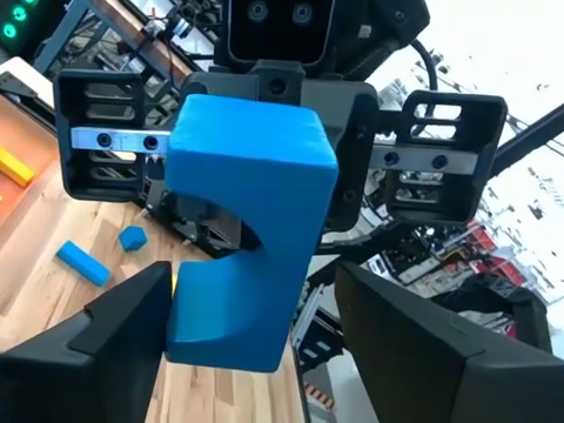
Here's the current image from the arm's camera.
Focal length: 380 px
<question>Camera distance of the blue block at 250,159? Give it in inches.</question>
<answer>2.9 inches</answer>
<question>What planar move lines the claw up with the blue block at 250,159, no forward motion? Give it in inches.</question>
<answer>Left by 0.2 inches, up by 1.6 inches</answer>
